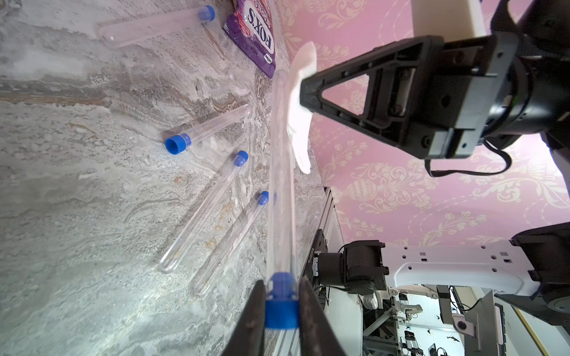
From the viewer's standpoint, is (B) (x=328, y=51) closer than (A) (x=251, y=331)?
No

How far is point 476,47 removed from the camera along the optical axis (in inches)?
4.32

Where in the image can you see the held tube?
(280, 172)

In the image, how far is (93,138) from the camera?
0.141 m

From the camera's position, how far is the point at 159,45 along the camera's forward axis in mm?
199

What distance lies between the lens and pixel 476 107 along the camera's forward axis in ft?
0.370

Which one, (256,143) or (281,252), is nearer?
(281,252)

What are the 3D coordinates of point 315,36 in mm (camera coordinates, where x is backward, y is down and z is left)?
(-574, -372, -95)

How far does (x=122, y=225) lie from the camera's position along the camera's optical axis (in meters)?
0.148

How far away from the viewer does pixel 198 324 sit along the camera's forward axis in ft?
0.619

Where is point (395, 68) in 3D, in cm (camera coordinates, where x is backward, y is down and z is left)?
(-13.4, -6.7, -7.6)

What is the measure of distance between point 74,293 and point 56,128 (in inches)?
3.77

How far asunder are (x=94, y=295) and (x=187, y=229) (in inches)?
2.99

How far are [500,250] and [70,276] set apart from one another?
509 millimetres

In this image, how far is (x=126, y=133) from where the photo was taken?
0.160m

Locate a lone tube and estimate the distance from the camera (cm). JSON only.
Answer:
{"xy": [154, 26], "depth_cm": 19.5}

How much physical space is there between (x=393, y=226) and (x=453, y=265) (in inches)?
15.55

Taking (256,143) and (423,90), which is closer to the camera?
(423,90)

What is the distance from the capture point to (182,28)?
8.97 inches
